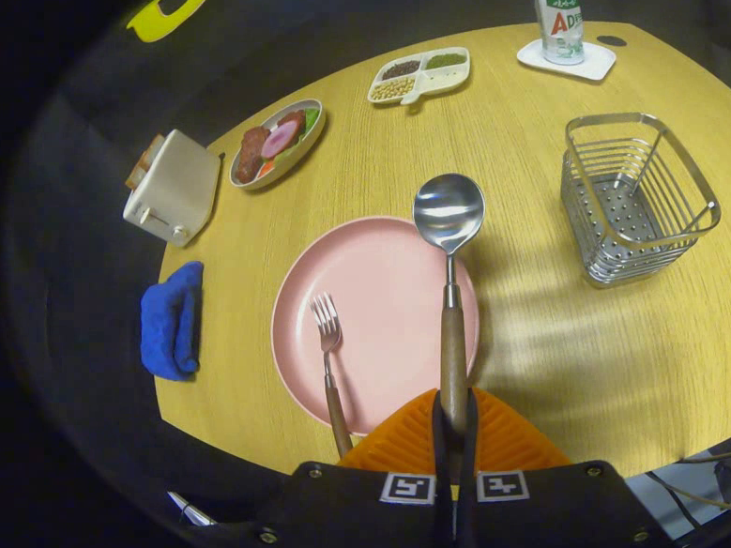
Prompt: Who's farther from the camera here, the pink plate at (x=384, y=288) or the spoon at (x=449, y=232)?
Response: the pink plate

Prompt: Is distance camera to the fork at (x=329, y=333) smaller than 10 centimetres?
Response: no

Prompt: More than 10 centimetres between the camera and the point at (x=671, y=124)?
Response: yes

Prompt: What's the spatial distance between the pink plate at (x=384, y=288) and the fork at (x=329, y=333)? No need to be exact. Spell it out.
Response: seven centimetres

